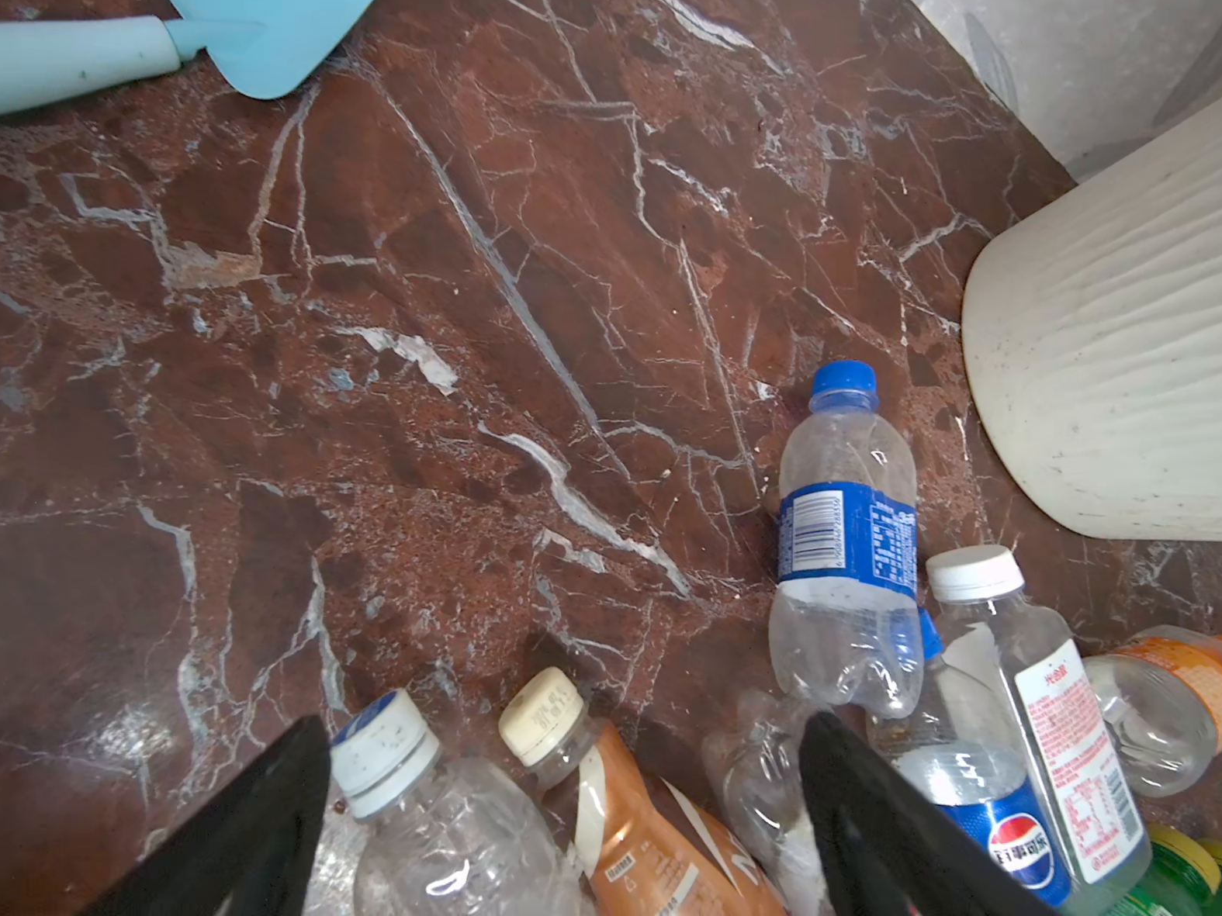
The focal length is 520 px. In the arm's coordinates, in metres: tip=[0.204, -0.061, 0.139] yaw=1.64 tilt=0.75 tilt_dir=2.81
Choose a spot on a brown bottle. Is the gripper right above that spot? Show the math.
Brown bottle: pixel (646, 839)
Going straight down, the gripper lands at: (451, 649)
Gap right in the picture ≈ 0.065 m
Gap up in the picture ≈ -0.059 m
Picture right, in the arm's axes = (cos(yaw), sin(yaw)) = (cos(1.64), sin(1.64)) = (-0.069, 0.998)
Picture up, in the arm's axes = (-sin(yaw), cos(yaw)) = (-0.998, -0.069)
Move = gap right × picture right + gap up × picture up = 0.065 × (-0.069, 0.998) + (-0.059) × (-0.998, -0.069) = (0.054, 0.069) m
Target = tip + move = (0.204, -0.061) + (0.054, 0.069) = (0.258, 0.008) m
Distance to move = √(0.054² + 0.069²) = 0.088 m
Lined up (within 0.02 m)? 0.088 ≥ 0.02, so no
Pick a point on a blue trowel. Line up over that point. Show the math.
Blue trowel: pixel (25, 57)
Going straight down, the gripper lands at: (451, 649)
Gap right in the picture ≈ -0.162 m
Gap up in the picture ≈ 0.201 m
Picture right, in the arm's axes = (cos(yaw), sin(yaw)) = (cos(1.64), sin(1.64)) = (-0.069, 0.998)
Picture up, in the arm's axes = (-sin(yaw), cos(yaw)) = (-0.998, -0.069)
Move = gap right × picture right + gap up × picture up = -0.162 × (-0.069, 0.998) + 0.201 × (-0.998, -0.069) = (-0.189, -0.176) m
Target = tip + move = (0.204, -0.061) + (-0.189, -0.176) = (0.015, -0.237) m
Distance to move = √((-0.189)² + (-0.176)²) = 0.258 m
Lined up before the move (within 0.02 m)? 0.258 ≥ 0.02, so no
